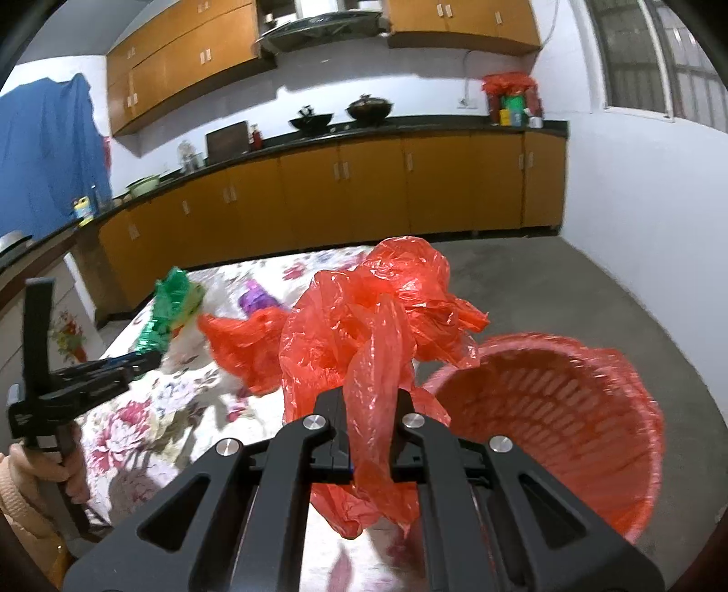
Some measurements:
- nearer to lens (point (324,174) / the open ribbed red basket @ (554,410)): the open ribbed red basket @ (554,410)
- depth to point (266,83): 5.4ft
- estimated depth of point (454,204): 5.4ft
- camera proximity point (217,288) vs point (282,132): point (217,288)
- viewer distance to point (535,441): 1.1ft
